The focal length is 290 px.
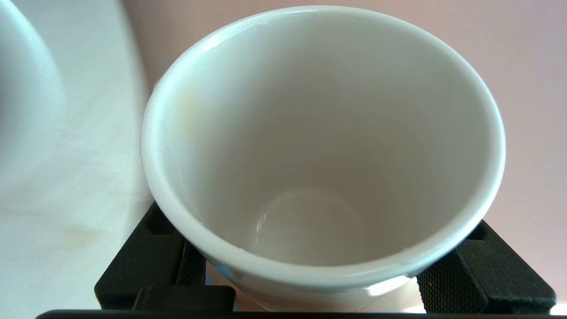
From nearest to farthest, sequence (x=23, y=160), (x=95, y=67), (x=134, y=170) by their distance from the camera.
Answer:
(x=23, y=160)
(x=95, y=67)
(x=134, y=170)

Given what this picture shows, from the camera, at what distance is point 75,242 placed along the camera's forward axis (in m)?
0.228

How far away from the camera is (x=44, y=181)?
0.677 feet

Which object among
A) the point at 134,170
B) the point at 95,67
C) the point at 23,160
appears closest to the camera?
the point at 23,160

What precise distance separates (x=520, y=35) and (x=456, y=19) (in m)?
0.053

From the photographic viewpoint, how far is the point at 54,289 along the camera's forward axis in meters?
0.213

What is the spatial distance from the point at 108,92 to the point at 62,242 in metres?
0.130

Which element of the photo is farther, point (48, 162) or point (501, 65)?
point (501, 65)

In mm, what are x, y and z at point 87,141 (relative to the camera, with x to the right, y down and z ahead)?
(-166, -16, 237)

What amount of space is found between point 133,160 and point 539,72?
386mm

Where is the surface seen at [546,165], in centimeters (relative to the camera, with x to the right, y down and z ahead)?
(29.5, 0.7, 31.7)

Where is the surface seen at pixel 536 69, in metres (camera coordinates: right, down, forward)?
(0.221, -0.079, 0.247)

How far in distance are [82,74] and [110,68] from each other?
1.13 inches

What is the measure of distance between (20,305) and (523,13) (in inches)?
16.81

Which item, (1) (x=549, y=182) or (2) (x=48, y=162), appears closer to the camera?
(2) (x=48, y=162)

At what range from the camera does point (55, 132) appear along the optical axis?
0.698 feet

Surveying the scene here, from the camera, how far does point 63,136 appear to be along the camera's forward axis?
21.8 centimetres

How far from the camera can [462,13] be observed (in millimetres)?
231

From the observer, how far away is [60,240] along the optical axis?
0.217 metres

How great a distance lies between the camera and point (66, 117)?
21.9 centimetres

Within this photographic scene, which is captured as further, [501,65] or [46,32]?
[501,65]

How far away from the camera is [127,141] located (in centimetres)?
27.6

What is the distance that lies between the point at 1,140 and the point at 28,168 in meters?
0.023
